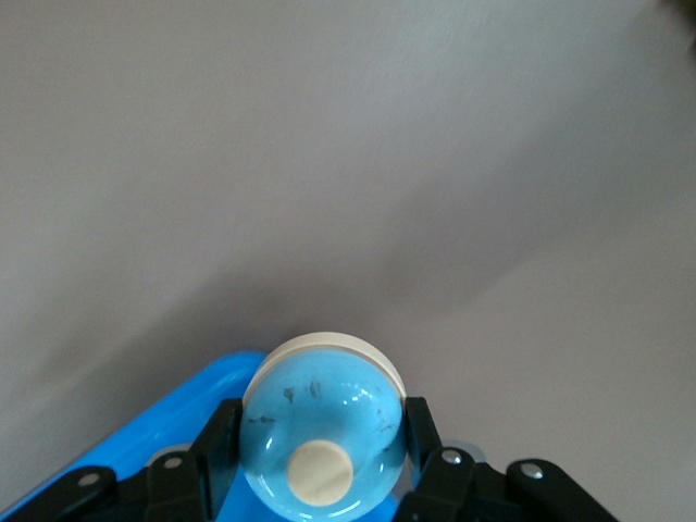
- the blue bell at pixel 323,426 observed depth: 0.12 m.
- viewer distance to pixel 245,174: 0.27 m.
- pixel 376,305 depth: 0.29 m.
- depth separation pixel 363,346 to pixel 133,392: 0.15 m.
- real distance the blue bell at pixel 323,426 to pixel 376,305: 0.17 m.
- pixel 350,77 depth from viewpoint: 0.26 m.
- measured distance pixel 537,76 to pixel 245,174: 0.20 m.
